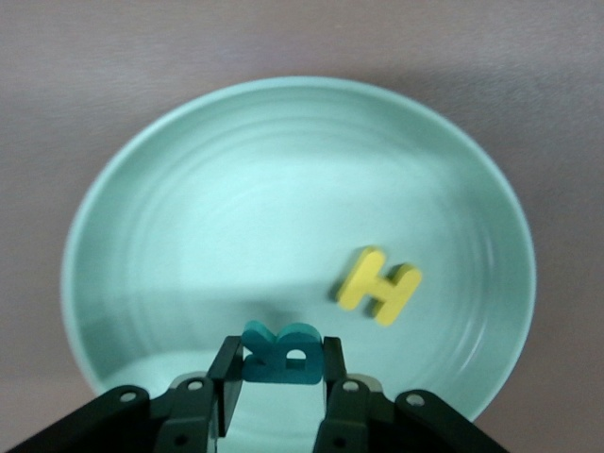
how wide is the teal letter, more than 12 mm? Answer yes or no.
Answer:
yes
how far apart the pale green plate at column 188, row 216 and the teal letter at column 281, row 350
(Unit: mm)
Answer:
approx. 72 mm
